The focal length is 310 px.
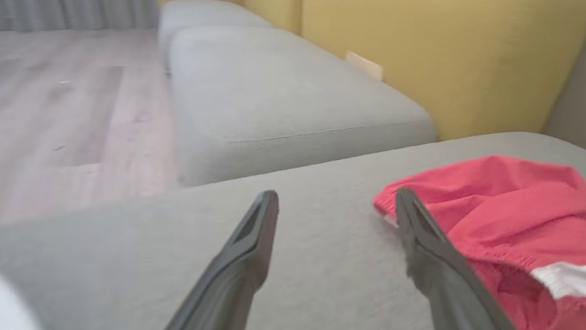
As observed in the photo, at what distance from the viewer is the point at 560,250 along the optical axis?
0.602 ft

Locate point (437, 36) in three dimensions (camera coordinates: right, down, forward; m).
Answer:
(0.362, -0.325, 0.728)

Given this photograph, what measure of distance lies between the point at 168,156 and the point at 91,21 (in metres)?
2.786

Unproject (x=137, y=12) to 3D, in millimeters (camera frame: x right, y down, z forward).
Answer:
(-1531, -1513, 3217)

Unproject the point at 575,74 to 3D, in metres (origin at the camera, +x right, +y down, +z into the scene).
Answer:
(0.723, -0.235, 0.681)

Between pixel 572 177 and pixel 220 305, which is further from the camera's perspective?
pixel 572 177

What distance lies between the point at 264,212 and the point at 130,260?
0.226 metres

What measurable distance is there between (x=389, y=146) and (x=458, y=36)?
0.313 metres

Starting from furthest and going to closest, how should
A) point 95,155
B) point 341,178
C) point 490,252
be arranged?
point 95,155 > point 341,178 > point 490,252

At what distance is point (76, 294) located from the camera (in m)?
0.240

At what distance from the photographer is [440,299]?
0.221ft

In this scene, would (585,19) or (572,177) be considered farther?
(585,19)

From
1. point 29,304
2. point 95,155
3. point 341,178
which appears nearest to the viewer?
point 29,304

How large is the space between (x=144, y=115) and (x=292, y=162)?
43.96 inches

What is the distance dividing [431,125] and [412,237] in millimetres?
717

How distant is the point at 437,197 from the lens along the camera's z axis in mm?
279

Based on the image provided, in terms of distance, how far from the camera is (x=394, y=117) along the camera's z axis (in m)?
0.666

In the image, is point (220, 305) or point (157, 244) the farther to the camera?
point (157, 244)

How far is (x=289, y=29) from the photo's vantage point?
5.334 feet

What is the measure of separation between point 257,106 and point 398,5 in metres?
0.558

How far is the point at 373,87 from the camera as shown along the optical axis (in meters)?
0.797

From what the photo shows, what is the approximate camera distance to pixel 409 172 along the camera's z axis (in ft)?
1.294

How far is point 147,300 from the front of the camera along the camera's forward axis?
23.4 cm
